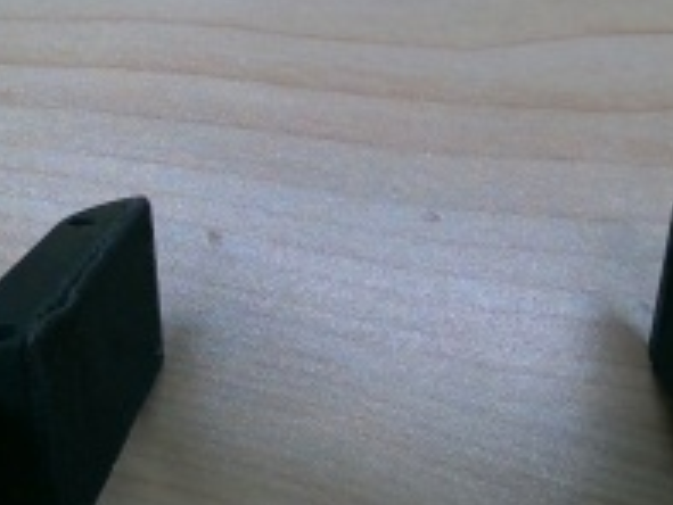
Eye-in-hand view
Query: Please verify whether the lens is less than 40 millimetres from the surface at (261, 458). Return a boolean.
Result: false
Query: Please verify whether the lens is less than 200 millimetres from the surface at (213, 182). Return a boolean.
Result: true
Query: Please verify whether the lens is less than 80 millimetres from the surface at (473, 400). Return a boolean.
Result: false
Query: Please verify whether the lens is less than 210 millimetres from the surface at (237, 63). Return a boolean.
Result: true
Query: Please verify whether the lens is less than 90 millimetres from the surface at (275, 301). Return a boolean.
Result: false
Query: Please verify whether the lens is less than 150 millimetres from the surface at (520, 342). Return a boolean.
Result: true
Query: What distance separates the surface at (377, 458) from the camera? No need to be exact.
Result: approximately 98 millimetres
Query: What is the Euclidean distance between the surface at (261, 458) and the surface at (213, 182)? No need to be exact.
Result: approximately 43 millimetres
